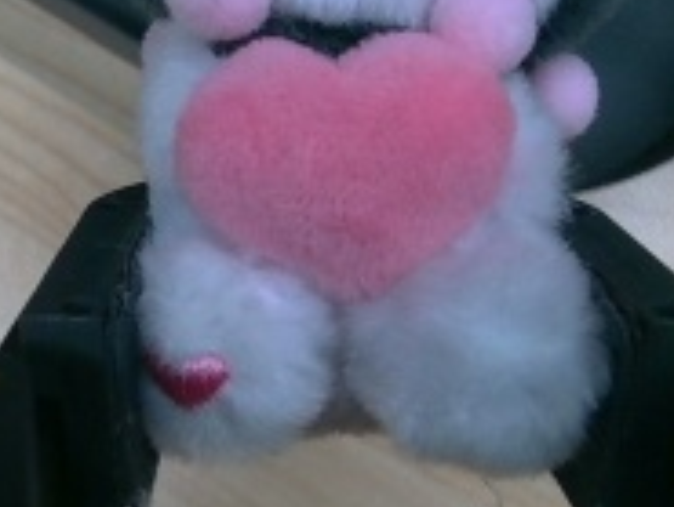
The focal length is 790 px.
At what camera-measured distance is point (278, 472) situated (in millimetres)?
182

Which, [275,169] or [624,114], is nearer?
[275,169]

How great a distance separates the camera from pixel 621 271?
0.268 ft

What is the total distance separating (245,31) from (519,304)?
31mm

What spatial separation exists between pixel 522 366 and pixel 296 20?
0.033m

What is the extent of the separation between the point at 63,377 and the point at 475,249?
1.49 inches

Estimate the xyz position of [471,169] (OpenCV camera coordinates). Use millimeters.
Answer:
(10, -6, 61)

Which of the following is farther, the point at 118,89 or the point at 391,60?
the point at 118,89

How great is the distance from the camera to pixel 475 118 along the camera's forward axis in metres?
0.061

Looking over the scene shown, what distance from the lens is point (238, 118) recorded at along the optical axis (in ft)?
0.198

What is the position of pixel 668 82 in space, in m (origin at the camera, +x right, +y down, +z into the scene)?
(0.081, -0.042, 0.199)

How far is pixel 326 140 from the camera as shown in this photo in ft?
0.194

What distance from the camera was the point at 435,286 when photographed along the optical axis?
0.204 feet

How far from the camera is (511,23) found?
6.4 centimetres

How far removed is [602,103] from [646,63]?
0.015m

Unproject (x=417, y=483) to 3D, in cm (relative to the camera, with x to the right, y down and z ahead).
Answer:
(1.8, 5.2, 18.6)

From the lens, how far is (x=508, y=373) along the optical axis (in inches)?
2.44

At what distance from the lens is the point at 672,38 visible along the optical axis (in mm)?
200

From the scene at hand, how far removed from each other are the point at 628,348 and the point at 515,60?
0.028m

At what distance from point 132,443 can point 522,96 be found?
0.155ft

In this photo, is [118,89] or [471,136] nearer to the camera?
[471,136]
